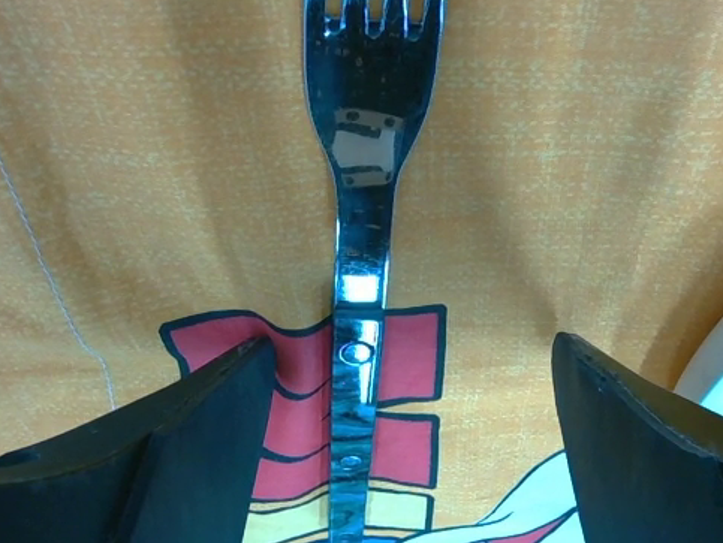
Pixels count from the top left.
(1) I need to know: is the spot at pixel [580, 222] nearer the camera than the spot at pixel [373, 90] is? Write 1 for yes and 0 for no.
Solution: 0
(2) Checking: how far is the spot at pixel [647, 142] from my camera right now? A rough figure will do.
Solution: 11 centimeters.
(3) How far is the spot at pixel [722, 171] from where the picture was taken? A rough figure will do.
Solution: 12 centimeters.
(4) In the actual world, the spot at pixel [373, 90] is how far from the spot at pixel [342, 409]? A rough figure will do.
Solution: 9 centimeters.
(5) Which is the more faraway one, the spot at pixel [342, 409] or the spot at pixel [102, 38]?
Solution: The spot at pixel [342, 409].
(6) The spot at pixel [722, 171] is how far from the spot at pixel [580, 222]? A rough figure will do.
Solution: 3 centimeters.
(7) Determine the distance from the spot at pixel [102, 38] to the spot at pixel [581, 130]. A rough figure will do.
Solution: 9 centimeters.
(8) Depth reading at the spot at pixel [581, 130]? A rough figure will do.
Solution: 11 centimeters.
